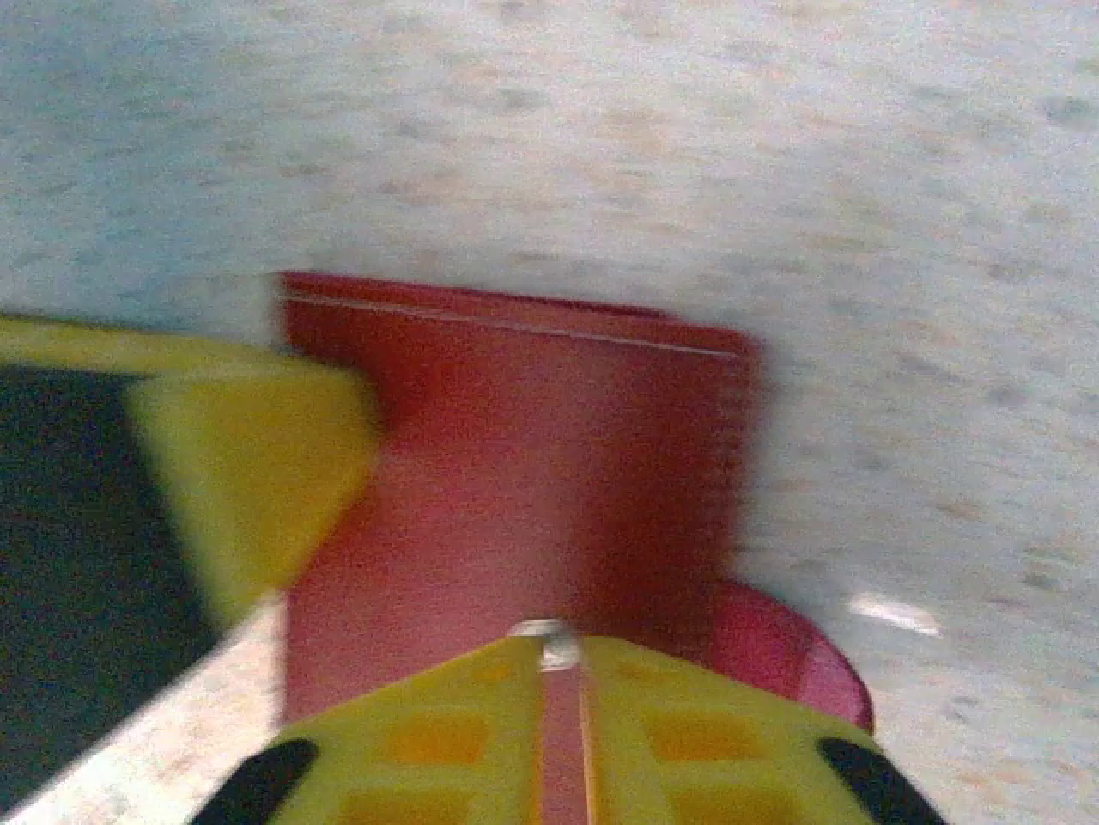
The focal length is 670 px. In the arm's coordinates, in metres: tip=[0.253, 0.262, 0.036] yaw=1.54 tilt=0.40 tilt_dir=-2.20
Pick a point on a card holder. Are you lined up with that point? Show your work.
Card holder: at (517, 447)
Spot straight below the gripper: (587, 626)
Offset right in the image ≈ -0.011 m
Offset up in the image ≈ 0.028 m
Image right, in the arm's axes = (cos(yaw), sin(yaw)) = (cos(1.54), sin(1.54)) = (0.031, 1.000)
Image up, in the arm's axes = (-sin(yaw), cos(yaw)) = (-1.000, 0.031)
Move = offset right * image right + offset up * image up = -0.011 * (0.031, 1.000) + 0.028 * (-1.000, 0.031) = (-0.028, -0.010) m
New position = tip + move = (0.253, 0.262) + (-0.028, -0.010) = (0.225, 0.252) m
Length of the move = sqrt((-0.028)^2 + (-0.010)^2) = 0.030 m
Lined up (within 0.02 m)? 0.030 >= 0.02, so no
